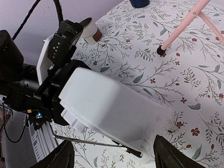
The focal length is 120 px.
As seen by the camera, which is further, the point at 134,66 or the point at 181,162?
the point at 134,66

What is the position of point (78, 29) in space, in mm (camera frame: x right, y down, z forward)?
(-37, -57, 116)

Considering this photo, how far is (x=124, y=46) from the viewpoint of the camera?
1.162ft

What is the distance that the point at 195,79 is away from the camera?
0.21 meters

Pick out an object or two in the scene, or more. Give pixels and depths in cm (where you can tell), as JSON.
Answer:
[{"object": "metronome", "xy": [112, 105], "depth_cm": 5.8}, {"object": "thin pendulum rod", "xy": [90, 142]}]

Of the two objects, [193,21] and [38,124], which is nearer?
[193,21]

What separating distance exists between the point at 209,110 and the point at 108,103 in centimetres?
22.8

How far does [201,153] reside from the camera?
0.15m

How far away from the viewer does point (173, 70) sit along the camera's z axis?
0.25 metres

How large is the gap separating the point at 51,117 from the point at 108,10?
25.54 inches

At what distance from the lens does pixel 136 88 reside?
27.2cm

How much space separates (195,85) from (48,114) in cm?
27.7

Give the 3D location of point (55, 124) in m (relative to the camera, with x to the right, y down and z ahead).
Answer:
(-0.178, 0.130, 0.330)

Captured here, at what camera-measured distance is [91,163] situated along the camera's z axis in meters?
0.23

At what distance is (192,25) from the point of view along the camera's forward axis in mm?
277

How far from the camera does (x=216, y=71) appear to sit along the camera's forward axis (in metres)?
0.20

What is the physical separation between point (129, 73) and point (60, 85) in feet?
0.62

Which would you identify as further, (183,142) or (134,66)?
(134,66)
